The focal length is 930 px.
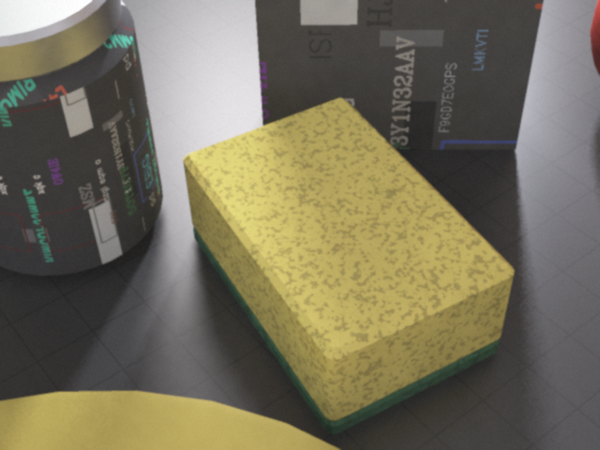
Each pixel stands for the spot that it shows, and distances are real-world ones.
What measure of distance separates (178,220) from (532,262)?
0.125 m

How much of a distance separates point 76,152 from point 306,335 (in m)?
0.089

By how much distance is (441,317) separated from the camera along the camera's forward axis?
0.846ft

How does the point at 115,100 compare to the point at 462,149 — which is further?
the point at 462,149

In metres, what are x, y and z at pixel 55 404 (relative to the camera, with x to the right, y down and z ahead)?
(-0.068, 0.050, 0.259)

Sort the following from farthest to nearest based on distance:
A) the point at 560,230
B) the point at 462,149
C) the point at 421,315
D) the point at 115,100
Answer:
the point at 462,149
the point at 560,230
the point at 115,100
the point at 421,315

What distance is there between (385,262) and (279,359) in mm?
48

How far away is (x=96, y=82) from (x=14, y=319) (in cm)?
8.7

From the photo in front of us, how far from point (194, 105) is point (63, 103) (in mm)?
121

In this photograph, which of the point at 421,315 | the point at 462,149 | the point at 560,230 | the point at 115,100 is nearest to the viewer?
the point at 421,315

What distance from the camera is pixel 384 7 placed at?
315 millimetres

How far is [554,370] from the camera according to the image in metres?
0.285

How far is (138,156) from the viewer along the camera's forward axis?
30.1 centimetres

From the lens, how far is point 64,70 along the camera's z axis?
0.866 feet

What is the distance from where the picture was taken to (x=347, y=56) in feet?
1.080

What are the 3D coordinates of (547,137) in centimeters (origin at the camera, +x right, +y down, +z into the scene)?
(9.7, -3.4, 36.3)

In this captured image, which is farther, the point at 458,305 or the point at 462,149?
the point at 462,149

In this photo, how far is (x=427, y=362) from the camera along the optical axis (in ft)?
0.886

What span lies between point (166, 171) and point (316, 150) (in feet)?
0.253

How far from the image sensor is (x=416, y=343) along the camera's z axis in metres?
0.260

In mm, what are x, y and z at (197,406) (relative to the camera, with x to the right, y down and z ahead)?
(-28, 50, 257)

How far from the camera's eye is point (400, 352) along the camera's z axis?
259mm

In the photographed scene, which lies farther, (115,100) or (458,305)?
(115,100)
